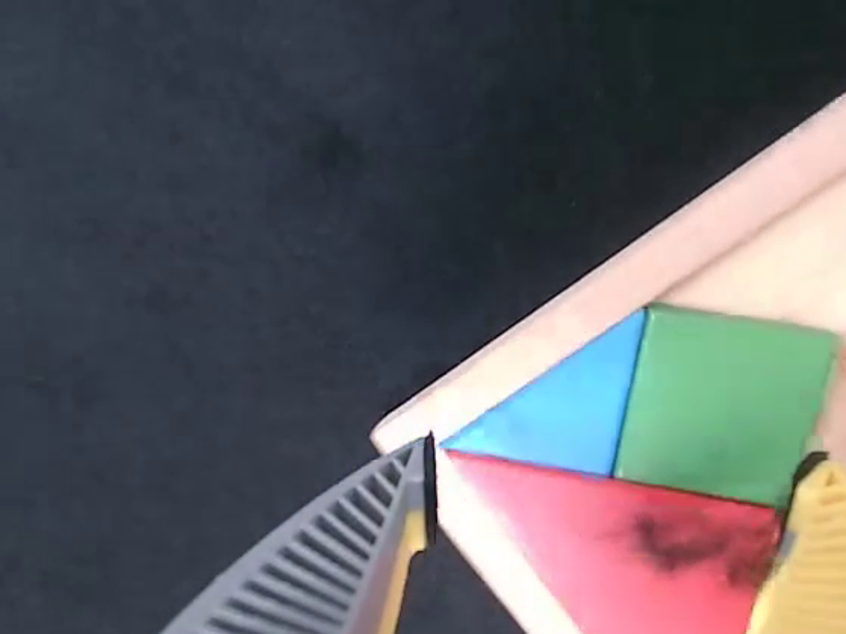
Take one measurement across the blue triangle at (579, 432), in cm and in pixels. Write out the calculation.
Real size ~ 2.4 cm
Opposite edges: (541, 375), (607, 473)
Apparent size = sqrt((607 - 541)**2 + (473 - 375)**2) = 118 px
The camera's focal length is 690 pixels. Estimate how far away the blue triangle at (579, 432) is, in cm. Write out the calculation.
Distance = focal length * real size / apparent size = 690 * 2.4 / 118 = 14.0 cm
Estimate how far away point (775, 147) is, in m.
0.119
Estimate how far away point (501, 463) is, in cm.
13.8
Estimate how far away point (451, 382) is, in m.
0.135
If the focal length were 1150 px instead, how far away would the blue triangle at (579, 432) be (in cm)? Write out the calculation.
Distance = focal length * real size / apparent size = 1150 * 2.4 / 118 = 23.4 cm
